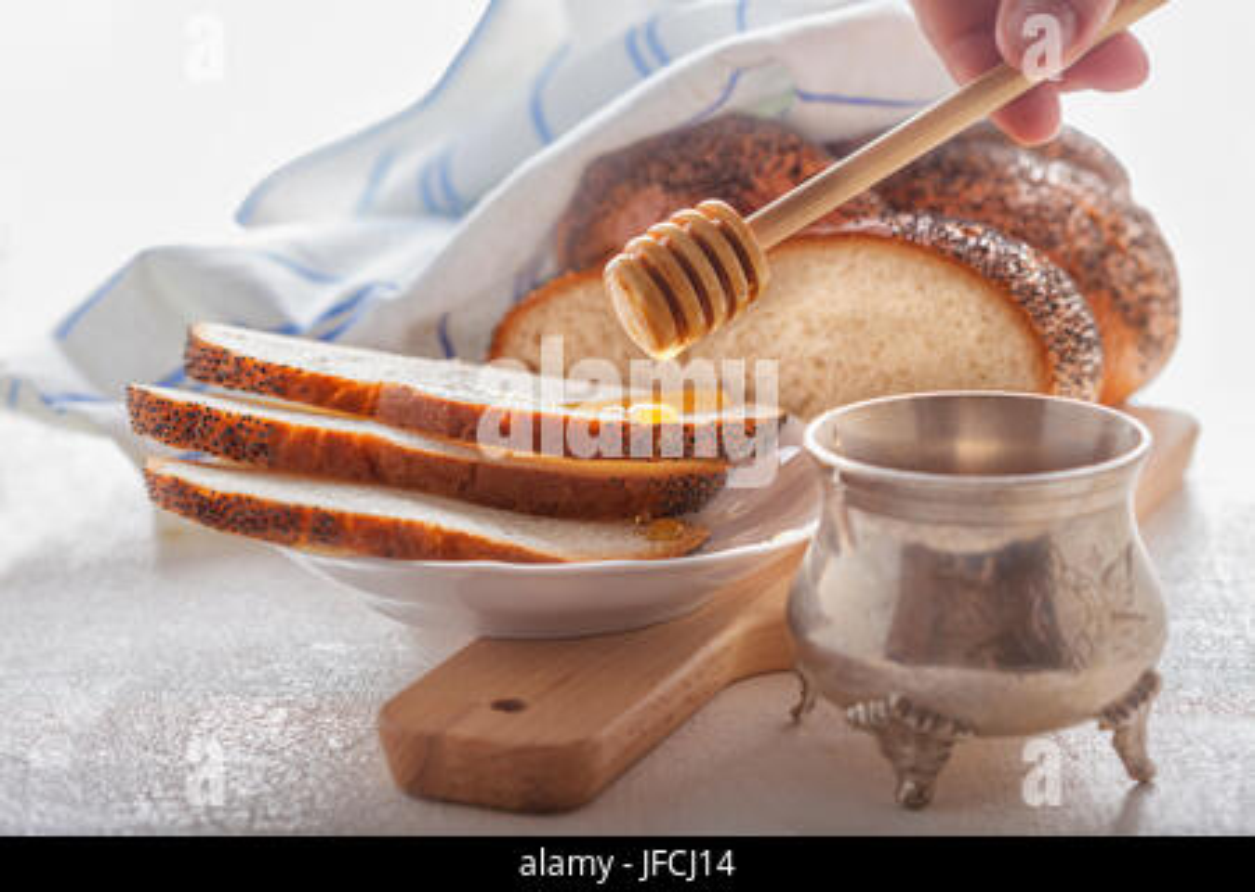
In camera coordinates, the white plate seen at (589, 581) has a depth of 17.2 in.
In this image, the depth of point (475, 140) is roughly 26.8 in.
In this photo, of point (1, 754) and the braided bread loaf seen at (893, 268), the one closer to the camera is point (1, 754).
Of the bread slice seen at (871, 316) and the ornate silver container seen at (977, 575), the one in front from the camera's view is the ornate silver container.
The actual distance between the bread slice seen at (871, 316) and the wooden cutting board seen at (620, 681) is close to 7.1 in.
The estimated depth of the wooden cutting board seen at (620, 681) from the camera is 17.1 in.
